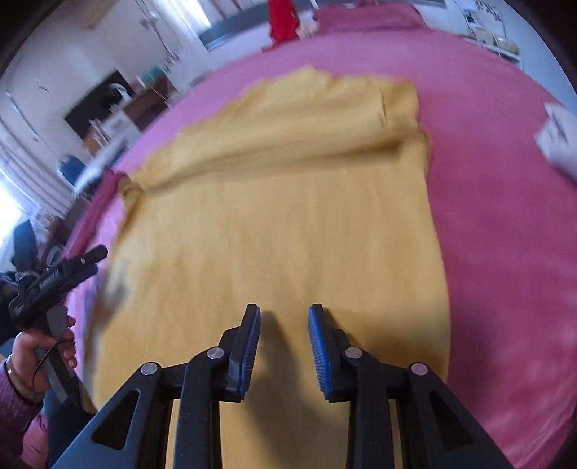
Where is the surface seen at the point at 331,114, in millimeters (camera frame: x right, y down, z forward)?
(49, -141, 193)

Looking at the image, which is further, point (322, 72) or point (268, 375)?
point (322, 72)

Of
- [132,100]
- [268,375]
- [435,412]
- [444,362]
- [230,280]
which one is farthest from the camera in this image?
[132,100]

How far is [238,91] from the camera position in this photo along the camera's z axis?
42.3 centimetres

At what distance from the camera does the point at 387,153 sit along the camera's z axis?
151 mm

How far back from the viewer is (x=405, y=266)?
0.108 m

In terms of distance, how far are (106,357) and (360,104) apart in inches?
15.12

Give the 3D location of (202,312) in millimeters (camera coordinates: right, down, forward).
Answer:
(-58, 43, 146)

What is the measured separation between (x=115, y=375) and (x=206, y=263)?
0.159 meters

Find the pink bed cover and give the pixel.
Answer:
[497,224]

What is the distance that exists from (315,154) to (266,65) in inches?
25.02

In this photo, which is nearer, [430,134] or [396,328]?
[396,328]

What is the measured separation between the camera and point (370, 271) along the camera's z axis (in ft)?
0.379

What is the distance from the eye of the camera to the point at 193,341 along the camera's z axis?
0.448 feet

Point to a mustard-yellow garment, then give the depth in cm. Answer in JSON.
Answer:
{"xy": [288, 201], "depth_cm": 16.6}

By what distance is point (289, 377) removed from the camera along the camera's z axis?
10.4 centimetres

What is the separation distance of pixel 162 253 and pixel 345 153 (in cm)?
19.5

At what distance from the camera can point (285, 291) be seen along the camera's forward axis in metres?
0.130

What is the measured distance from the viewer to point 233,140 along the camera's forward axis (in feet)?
0.770
